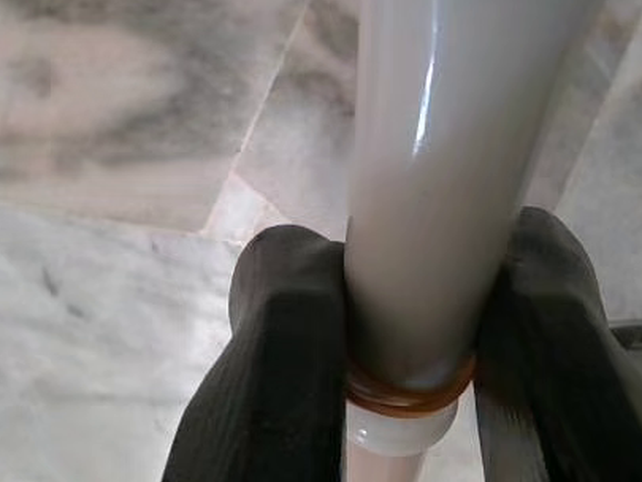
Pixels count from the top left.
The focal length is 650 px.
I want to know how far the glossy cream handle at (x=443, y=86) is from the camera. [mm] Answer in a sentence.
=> The glossy cream handle at (x=443, y=86) has a depth from the camera of 61mm.
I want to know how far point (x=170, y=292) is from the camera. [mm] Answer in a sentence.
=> Point (x=170, y=292) has a depth from the camera of 661mm.
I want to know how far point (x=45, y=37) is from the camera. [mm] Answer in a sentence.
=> Point (x=45, y=37) has a depth from the camera of 672mm.
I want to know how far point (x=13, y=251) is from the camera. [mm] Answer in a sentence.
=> Point (x=13, y=251) has a depth from the camera of 676mm.
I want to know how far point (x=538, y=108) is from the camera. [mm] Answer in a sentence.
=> Point (x=538, y=108) has a depth from the camera of 64mm.
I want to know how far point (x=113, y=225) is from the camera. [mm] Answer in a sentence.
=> Point (x=113, y=225) has a depth from the camera of 664mm.
